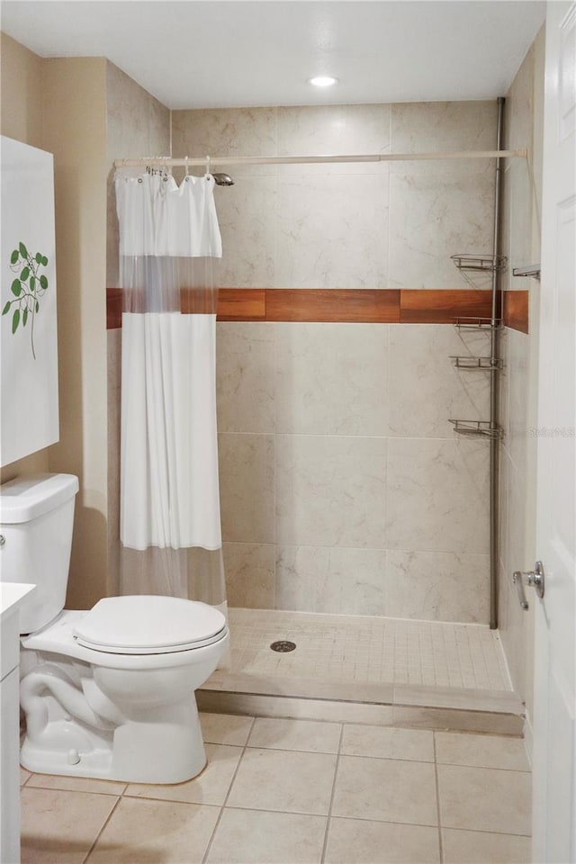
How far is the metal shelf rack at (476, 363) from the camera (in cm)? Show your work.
Opposite edges: (452, 363), (501, 364)
Actual size ≈ 21.1 cm
Size in the image = √((501 - 452)² + (364 - 363)²) = 49 px
Focal length ≈ 850 px
Distance from the camera = focal length · actual size / size in the image = 850 · 21.1 / 49 = 366.0 cm
